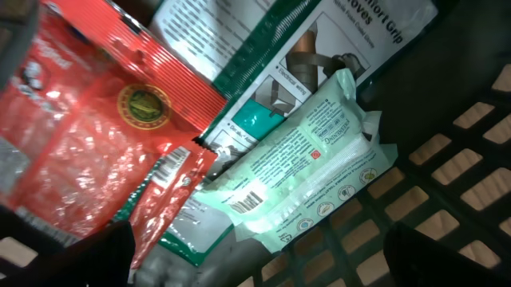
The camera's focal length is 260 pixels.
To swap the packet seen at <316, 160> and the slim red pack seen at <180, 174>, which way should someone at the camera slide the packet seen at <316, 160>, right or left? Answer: left
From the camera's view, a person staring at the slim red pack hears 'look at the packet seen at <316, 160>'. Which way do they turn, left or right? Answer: right
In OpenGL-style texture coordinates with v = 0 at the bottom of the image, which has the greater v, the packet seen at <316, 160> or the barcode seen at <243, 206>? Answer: the packet
